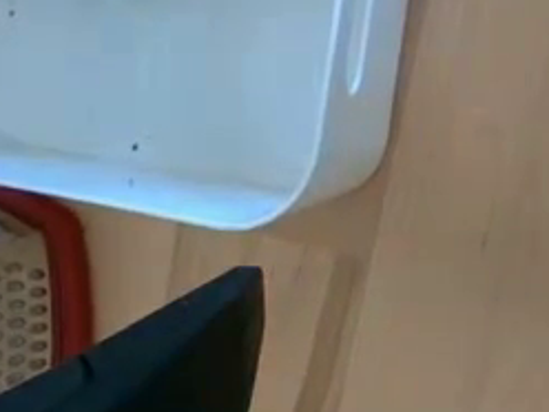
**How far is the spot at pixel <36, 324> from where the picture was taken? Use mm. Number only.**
303

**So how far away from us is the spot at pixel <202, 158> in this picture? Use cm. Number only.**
28.0

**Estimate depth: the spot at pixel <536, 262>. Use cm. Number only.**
23.2

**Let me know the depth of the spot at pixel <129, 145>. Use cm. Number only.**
29.3

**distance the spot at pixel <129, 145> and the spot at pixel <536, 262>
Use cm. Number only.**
16.2

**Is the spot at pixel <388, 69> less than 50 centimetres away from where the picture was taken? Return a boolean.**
True

